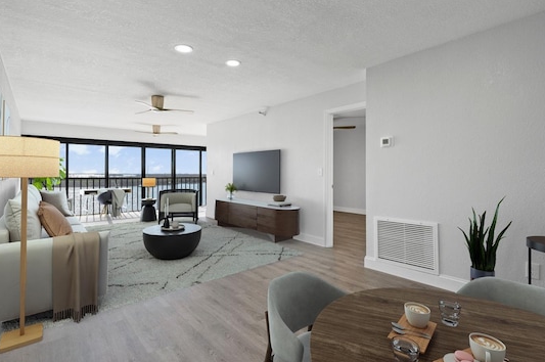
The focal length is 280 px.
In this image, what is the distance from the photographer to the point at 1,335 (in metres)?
1.97

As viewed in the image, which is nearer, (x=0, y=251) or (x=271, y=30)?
(x=0, y=251)

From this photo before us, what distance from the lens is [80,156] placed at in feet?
25.5

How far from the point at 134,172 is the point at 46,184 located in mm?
2686

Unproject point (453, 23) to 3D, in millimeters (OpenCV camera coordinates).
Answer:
(1613, -1421, 2561)

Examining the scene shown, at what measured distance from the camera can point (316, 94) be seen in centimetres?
479

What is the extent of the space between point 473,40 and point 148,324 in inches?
154

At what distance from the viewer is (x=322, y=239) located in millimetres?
4747

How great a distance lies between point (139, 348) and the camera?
1.95 meters

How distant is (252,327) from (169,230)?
6.90 ft

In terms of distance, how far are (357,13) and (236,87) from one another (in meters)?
2.34

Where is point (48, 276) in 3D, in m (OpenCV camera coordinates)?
(-1.80, 0.76, 2.18)

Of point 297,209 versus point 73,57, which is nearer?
point 73,57

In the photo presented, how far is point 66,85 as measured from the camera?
4.07 m

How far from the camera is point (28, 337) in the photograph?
6.41ft

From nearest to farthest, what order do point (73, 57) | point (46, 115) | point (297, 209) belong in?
1. point (73, 57)
2. point (297, 209)
3. point (46, 115)

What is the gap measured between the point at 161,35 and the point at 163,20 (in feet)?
0.90

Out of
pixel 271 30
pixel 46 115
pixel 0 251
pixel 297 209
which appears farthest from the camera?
pixel 46 115

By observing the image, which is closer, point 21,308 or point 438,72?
point 21,308

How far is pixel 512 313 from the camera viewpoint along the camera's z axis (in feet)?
3.97

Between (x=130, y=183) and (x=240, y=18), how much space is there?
7.62m

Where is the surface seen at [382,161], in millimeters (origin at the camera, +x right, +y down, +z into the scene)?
(1345, -252, 3532)

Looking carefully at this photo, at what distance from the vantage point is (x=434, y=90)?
3.09 metres
